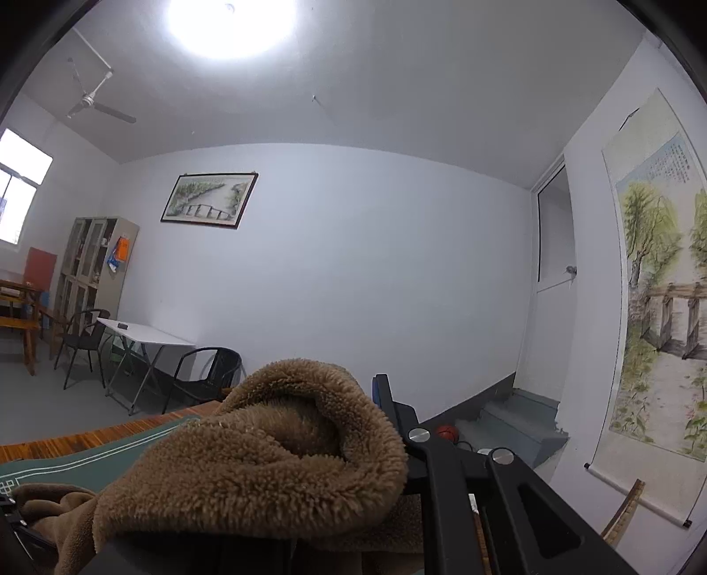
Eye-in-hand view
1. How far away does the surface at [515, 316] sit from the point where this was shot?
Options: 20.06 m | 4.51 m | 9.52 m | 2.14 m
2.14 m
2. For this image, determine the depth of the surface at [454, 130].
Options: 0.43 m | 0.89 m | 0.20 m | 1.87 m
1.87 m
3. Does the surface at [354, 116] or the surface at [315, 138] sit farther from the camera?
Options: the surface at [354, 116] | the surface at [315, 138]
the surface at [315, 138]
